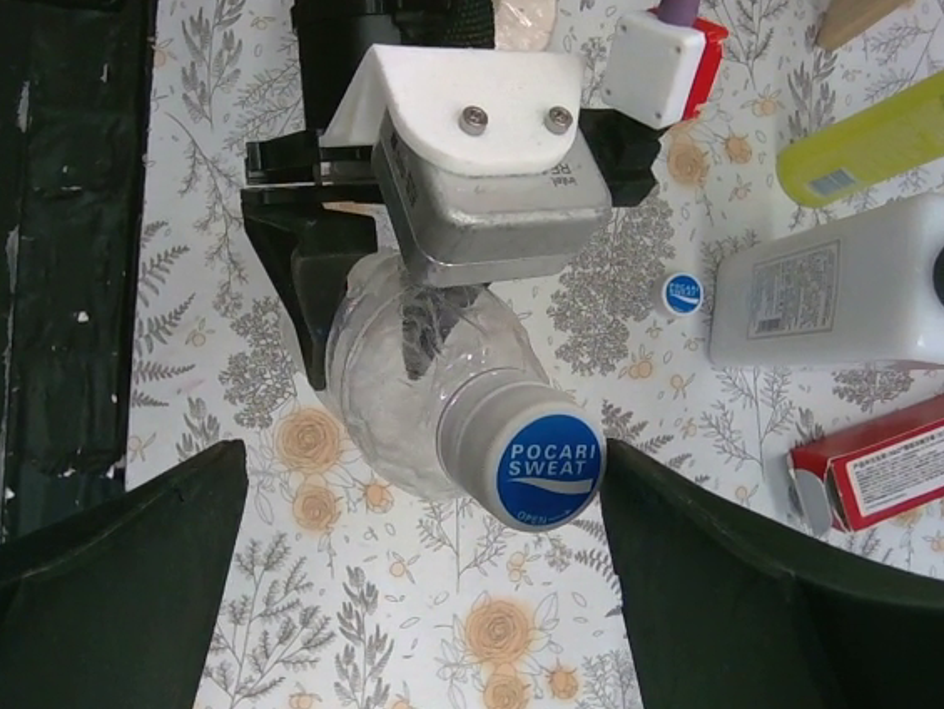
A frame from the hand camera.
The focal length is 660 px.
Q1. If I tell a helper to swap the cap at x=520, y=447 with the white bottle at x=857, y=290, in which direction would they carry the cap at x=520, y=447 across the image, left or right?
A) right
B) left
A1. A)

Q2. Considering only the white bottle at x=857, y=290 and the cap at x=520, y=447, is the white bottle at x=857, y=290 in the foreground or the background?
A) the background
B) the foreground
A2. A)

Q3. If the robot exchanged the positions of the white bottle at x=857, y=290 and the cap at x=520, y=447, would the cap at x=520, y=447 appear on the right or left of the white bottle at x=857, y=290?
A) left
B) right
A3. B)

Q4. Measuring in pixels up from the bottom edge of the photo, is the white bottle at x=857, y=290 at a lesser height than the cap at x=520, y=447?
A) no
B) yes
A4. A)

Q5. Would the white bottle at x=857, y=290 lead if the white bottle at x=857, y=290 and the cap at x=520, y=447 got reeled in toward the camera together?
A) yes
B) no
A5. B)

